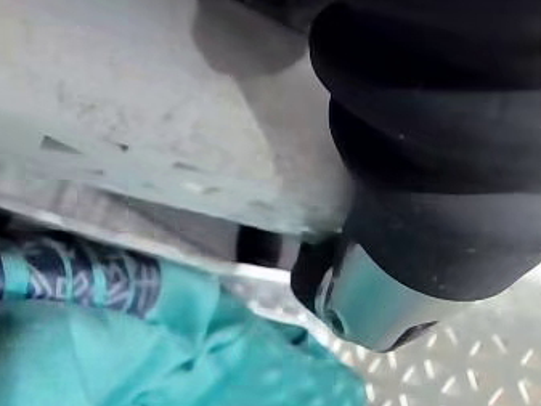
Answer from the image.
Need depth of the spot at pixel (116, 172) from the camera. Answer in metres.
About 0.085 metres.
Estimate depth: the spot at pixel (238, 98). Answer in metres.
It's about 0.072 metres away.
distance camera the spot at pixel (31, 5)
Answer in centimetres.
Roughly 6.3 centimetres from the viewpoint.
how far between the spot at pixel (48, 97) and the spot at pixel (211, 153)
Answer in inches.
Close to 1.0 inches.
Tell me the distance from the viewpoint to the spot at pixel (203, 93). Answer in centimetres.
Roughly 7.1 centimetres from the viewpoint.
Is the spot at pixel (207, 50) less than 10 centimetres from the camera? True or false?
true
